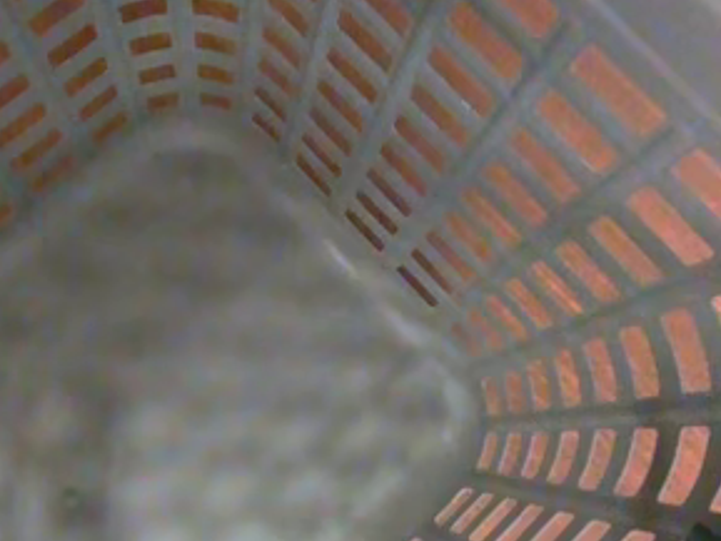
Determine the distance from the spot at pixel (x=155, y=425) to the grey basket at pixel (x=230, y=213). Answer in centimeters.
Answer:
10.7 cm
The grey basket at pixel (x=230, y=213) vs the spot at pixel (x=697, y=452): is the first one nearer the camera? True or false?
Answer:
false
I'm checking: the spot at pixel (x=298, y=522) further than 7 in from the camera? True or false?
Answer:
true
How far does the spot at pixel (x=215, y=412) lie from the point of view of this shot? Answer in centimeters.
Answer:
37.1 cm
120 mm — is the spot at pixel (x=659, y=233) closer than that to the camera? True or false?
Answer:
false
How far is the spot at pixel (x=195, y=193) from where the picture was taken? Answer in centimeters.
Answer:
39.2 cm
